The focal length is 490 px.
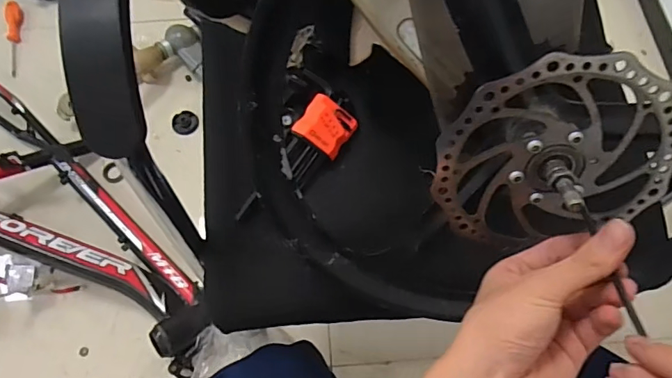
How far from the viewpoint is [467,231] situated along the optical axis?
0.349 meters

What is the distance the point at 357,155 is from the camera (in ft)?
1.715

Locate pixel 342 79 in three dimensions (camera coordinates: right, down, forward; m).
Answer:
(0.007, -0.123, 0.545)

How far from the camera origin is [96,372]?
0.879m

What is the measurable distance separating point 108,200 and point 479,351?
0.839 metres

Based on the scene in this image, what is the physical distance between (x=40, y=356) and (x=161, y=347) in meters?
0.285

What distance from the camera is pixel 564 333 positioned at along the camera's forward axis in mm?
299

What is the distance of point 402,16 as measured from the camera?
412 millimetres

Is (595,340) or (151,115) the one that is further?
(151,115)

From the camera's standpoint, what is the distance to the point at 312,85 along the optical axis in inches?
20.22

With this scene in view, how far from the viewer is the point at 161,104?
1.061 meters

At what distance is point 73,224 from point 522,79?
0.955 metres

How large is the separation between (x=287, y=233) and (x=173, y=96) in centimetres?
78.6

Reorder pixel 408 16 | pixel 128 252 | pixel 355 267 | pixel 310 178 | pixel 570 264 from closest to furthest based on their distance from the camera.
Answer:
pixel 570 264 < pixel 408 16 < pixel 355 267 < pixel 310 178 < pixel 128 252

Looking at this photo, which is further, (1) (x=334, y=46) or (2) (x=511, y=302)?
(1) (x=334, y=46)

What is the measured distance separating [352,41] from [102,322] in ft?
2.369

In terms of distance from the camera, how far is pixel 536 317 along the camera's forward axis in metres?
0.265

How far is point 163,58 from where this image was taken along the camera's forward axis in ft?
3.520

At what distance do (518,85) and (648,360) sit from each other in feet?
0.505

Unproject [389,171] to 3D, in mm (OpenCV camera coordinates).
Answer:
(56, -19, 511)

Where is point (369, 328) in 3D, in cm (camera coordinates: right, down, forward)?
(6.2, 25.6, 89.2)

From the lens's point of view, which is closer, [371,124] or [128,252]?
[371,124]

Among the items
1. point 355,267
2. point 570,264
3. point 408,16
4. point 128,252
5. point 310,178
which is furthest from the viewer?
point 128,252
